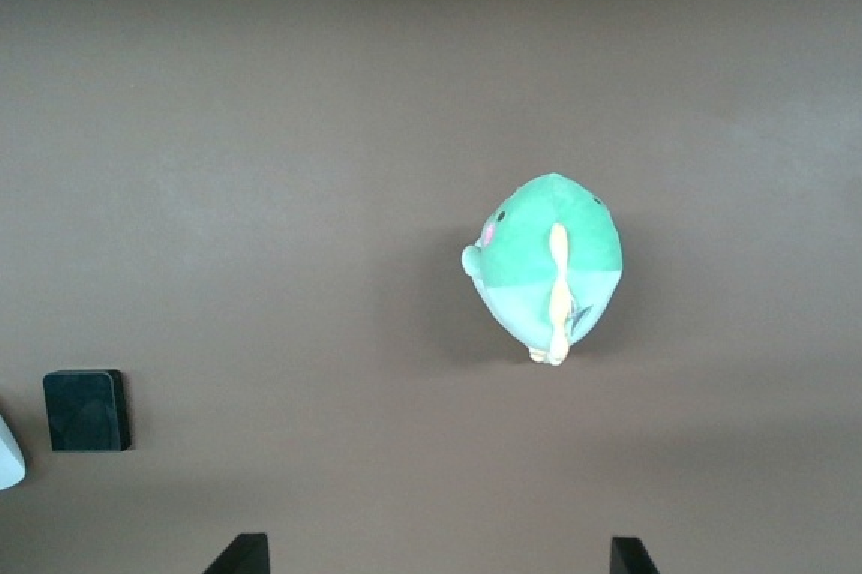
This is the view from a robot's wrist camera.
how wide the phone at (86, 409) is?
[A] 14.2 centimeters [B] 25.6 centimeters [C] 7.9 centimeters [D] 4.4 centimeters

C

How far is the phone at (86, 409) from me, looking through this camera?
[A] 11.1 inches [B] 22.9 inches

B

